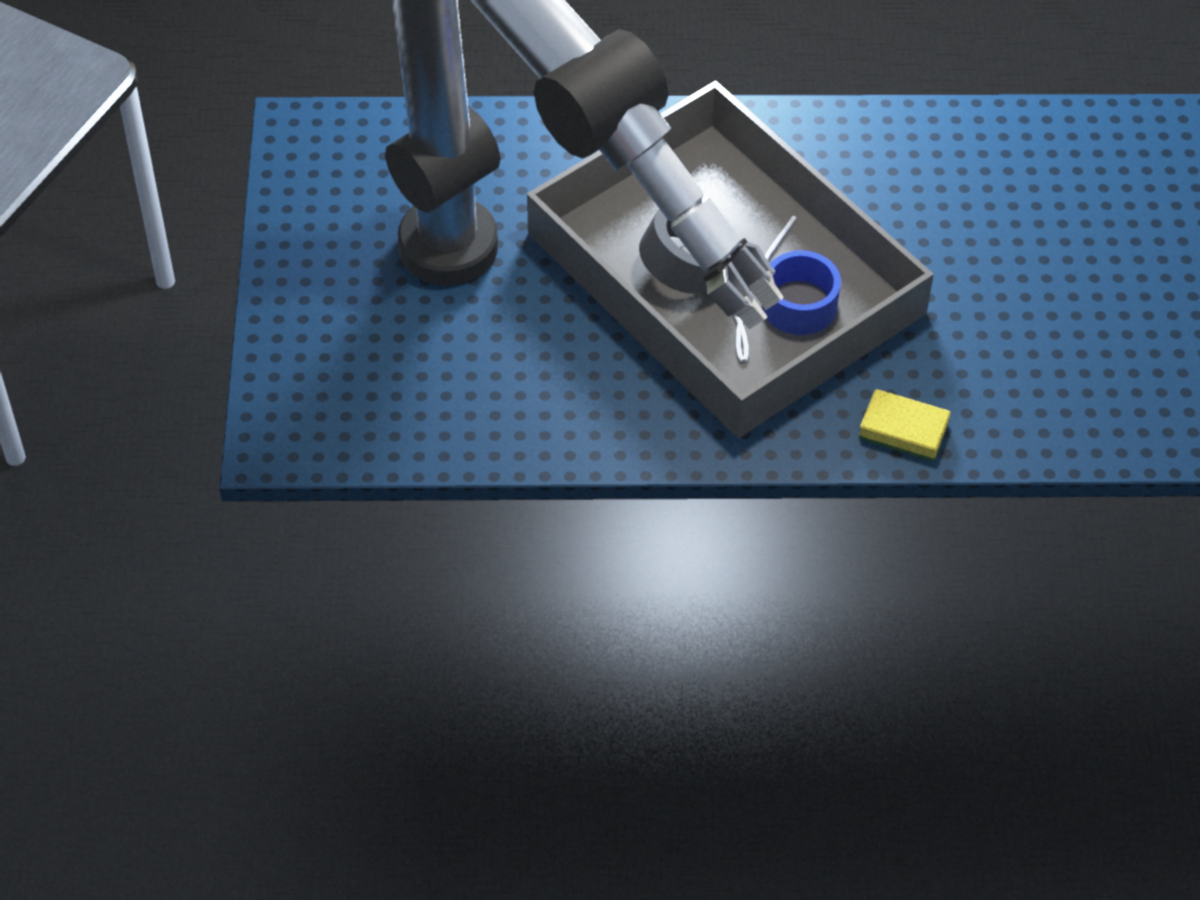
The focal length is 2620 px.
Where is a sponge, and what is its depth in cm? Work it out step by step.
Pixel: (904, 425)
Edge pixels: (866, 413), (942, 436)
Size in pixels = sqrt((942 - 866)^2 + (436 - 413)^2) = 79 px
Actual size ≈ 9.1 cm
Depth = focal length * actual size / size in pixels = 2620 * 9.1 / 79 = 301.8 cm
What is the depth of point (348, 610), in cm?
365.4
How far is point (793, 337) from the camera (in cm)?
313.6
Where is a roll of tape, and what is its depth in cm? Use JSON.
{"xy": [810, 273], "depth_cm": 317.2}
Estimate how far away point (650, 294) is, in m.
3.17
